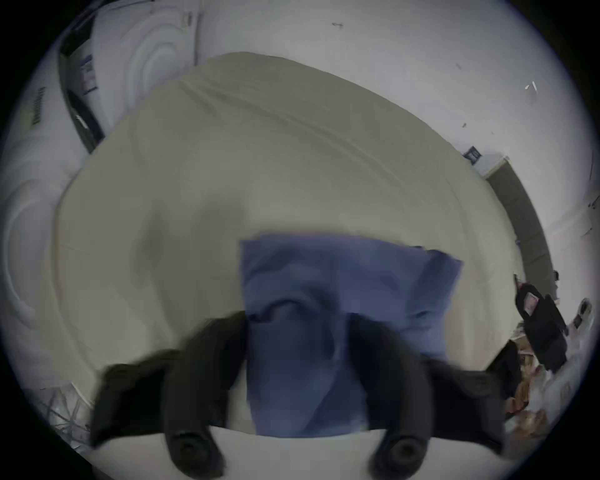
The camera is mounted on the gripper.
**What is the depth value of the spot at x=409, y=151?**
roughly 36.3 cm

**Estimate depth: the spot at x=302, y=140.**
roughly 25.3 cm

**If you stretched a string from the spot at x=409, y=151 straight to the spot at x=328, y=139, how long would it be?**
roughly 25.9 cm

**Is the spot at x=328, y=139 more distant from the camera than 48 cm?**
no

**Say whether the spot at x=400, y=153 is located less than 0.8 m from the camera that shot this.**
yes

